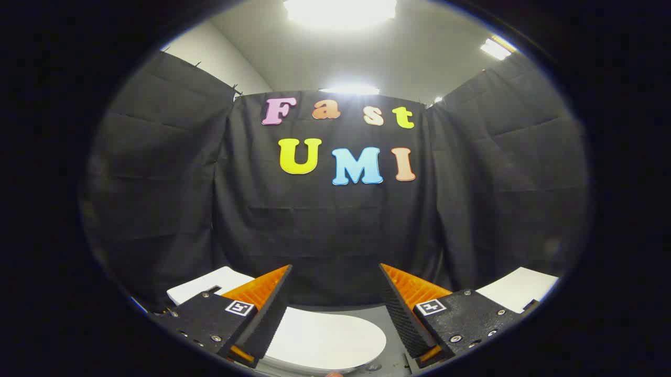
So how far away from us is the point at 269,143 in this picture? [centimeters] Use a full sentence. The range from the camera to the point at 269,143 is 119.7 centimeters.
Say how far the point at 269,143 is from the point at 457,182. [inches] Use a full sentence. The distance separating the point at 269,143 and the point at 457,182 is roughly 56.3 inches.
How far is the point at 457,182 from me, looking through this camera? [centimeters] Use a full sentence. The camera sees the point at 457,182 at a depth of 100.2 centimeters.
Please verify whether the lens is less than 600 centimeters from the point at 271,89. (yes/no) Yes
